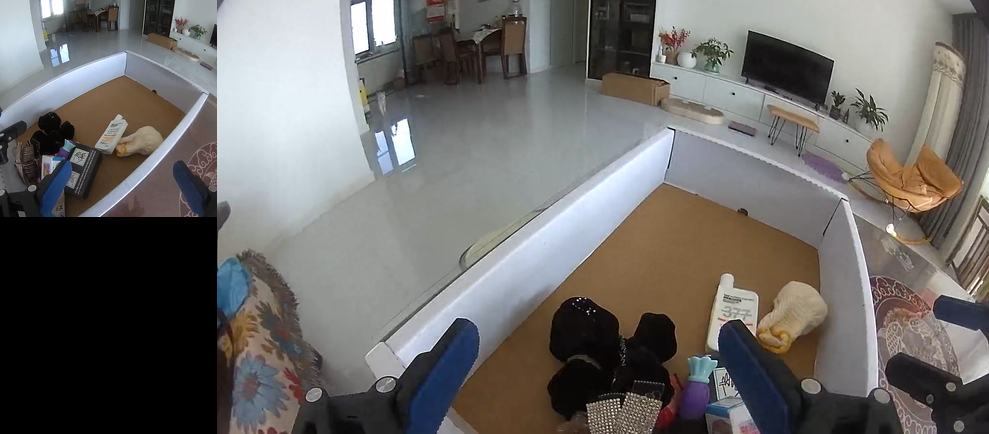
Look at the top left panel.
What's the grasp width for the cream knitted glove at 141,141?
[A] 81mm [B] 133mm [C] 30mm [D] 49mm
D
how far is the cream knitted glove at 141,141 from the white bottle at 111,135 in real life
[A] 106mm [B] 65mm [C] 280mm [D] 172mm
B
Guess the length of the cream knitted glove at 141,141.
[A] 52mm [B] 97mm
B
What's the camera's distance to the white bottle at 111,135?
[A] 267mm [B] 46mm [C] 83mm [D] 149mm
A
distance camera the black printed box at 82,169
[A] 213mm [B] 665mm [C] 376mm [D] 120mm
A
